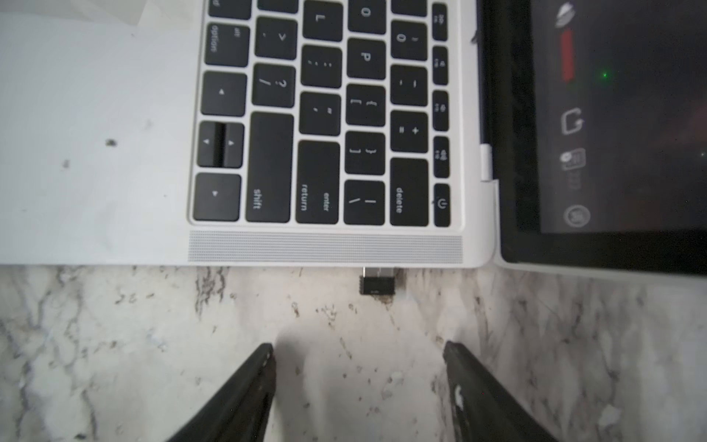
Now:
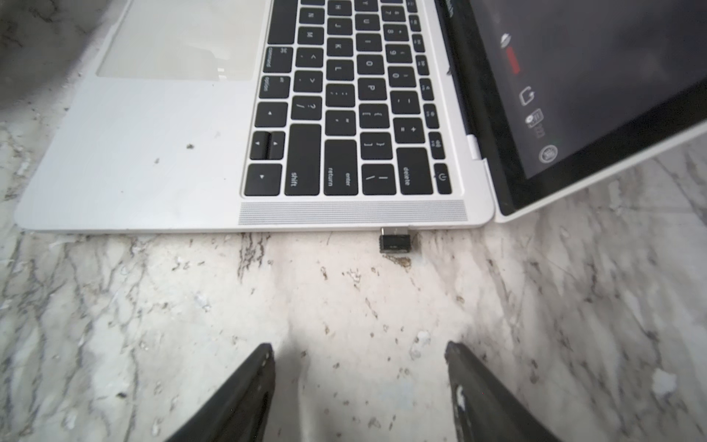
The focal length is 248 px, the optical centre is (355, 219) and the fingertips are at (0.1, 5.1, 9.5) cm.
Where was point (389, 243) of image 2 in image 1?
[370, 288]
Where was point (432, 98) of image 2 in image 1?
[446, 82]
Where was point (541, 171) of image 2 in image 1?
[562, 232]
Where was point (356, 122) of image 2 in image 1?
[341, 114]
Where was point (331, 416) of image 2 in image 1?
out of view
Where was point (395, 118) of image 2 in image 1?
[394, 112]
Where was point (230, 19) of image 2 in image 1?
out of view
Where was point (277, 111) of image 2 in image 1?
[231, 89]
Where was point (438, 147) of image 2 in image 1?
[443, 161]
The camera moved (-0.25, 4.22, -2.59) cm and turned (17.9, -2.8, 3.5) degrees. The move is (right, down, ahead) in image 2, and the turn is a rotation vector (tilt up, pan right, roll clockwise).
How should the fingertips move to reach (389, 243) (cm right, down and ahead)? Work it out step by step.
Same point in image 1: (370, 288)
Lens distortion: small
With the camera's turn undone = (370, 288) rotated by (-17.9, 2.8, -3.5) degrees = (393, 382)
Disparity in y = 382 - 243 = 139 px
Pixels from centre = 382 - 219 = 163 px
Depth = (focal length * move down - pixels from centre * move ahead) / disparity = (248 * 4.22 - 163 * (-2.59)) / 139 = (1046.56 - (-422.17)) / 139 = 1468.73 / 139 = 10.6 cm
Right of the camera = (x - centre x) * depth / focal length = (389 - 355) * 10.6 / 248 = 1.5 cm
Down from the camera = (y - centre y) * depth / focal length = (243 - 219) * 10.6 / 248 = 1.0 cm
From the fingertips = (right, down, depth) - fingertips = (1.5, 1.0, 10.6) - (0.1, 5.1, 9.5) = (1.4, -4.1, 1.1) cm
Between the fingers? no
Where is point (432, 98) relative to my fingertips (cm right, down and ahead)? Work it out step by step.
Same point in image 1: (446, 82)
Lens distortion: small
With the camera's turn undone = (446, 82) rotated by (-17.9, 2.8, -3.5) degrees = (443, 164)
Disparity in y = 164 - 98 = 66 px
Pixels from centre = 164 - 219 = -55 px
Depth = (focal length * move down - pixels from centre * move ahead) / disparity = (248 * 4.22 - (-55) * (-2.59)) / 66 = (1046.56 - 142.45) / 66 = 904.11 / 66 = 13.7 cm
Right of the camera ≈ 4.3 cm
Down from the camera ≈ -6.3 cm
From the fingertips = (right, down, depth) - fingertips = (4.3, -6.3, 13.7) - (0.1, 5.1, 9.5) = (4.2, -11.4, 4.2) cm
Between the fingers? no
